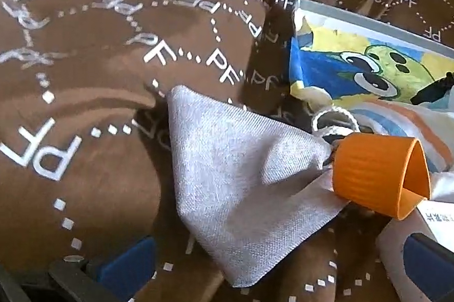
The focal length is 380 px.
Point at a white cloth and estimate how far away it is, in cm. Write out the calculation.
Position in the image: (251, 178)
Edges: (173, 88), (302, 241)
Apparent size = sqrt((302 - 173)**2 + (241 - 88)**2) = 200 px
Actual size ~ 10.3 cm
Distance = focal length * actual size / apparent size = 380 * 10.3 / 200 = 19.6 cm
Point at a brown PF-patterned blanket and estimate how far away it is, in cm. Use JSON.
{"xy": [18, 139], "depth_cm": 13.6}
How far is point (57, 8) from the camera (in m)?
0.233
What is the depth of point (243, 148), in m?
0.207
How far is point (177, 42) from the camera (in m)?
0.246
